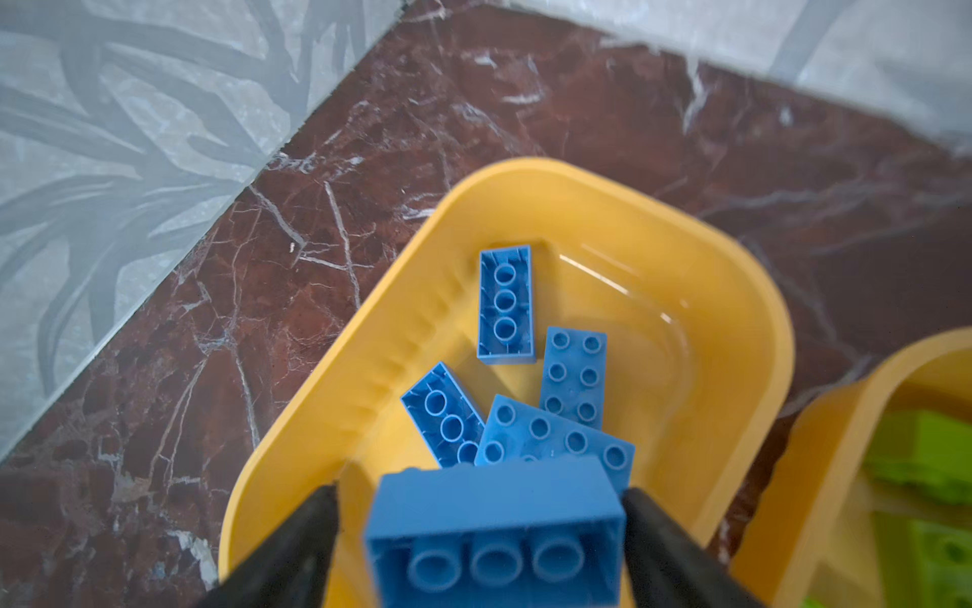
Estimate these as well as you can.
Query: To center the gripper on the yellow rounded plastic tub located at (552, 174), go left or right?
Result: right
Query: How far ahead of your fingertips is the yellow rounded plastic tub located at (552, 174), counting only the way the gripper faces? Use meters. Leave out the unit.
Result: 0.120
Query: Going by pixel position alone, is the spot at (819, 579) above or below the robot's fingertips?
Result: below
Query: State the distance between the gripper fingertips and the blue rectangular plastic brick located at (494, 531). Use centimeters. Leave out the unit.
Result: 2.2
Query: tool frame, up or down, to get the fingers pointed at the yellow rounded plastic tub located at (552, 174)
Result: up
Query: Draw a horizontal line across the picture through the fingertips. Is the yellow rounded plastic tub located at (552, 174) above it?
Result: yes
